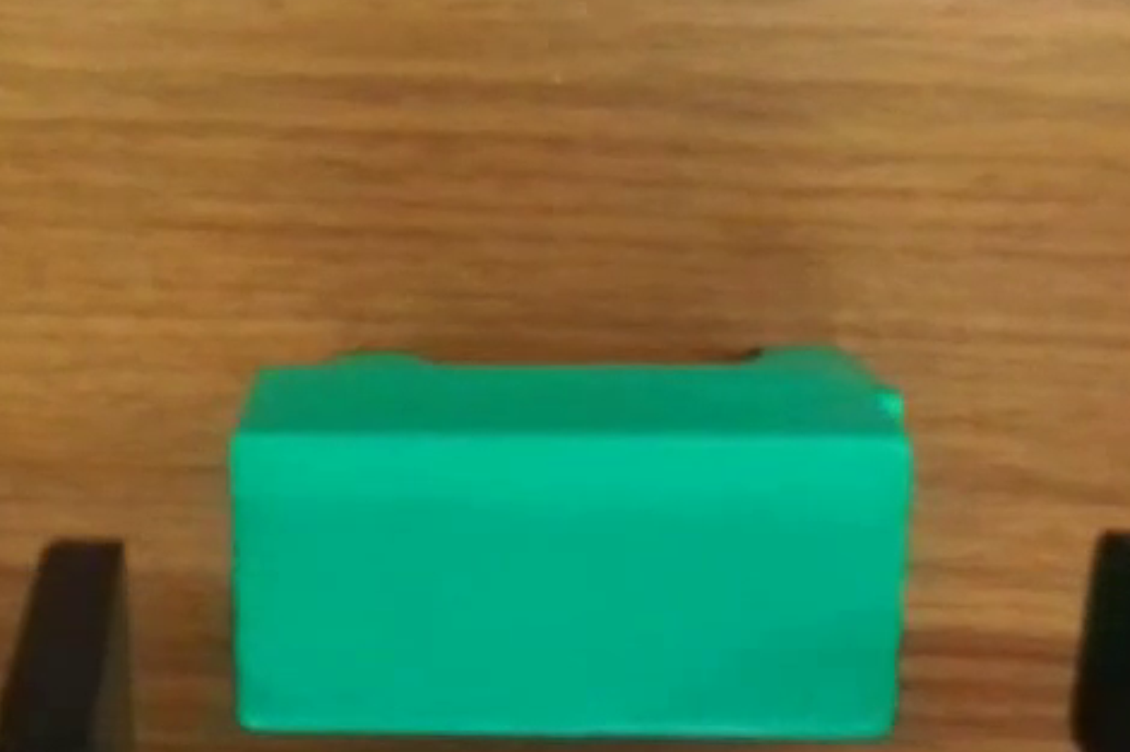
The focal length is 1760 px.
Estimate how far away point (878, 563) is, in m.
0.168
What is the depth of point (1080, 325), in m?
0.216
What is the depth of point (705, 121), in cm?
21.4
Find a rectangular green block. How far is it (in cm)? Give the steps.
Position in the image: (558, 551)
Endpoints: (234, 544), (907, 544)
Apparent size = 907 - 234 = 673 px
Actual size ≈ 6.4 cm
Distance from the camera = focal length * actual size / apparent size = 1760 * 6.4 / 673 = 16.7 cm
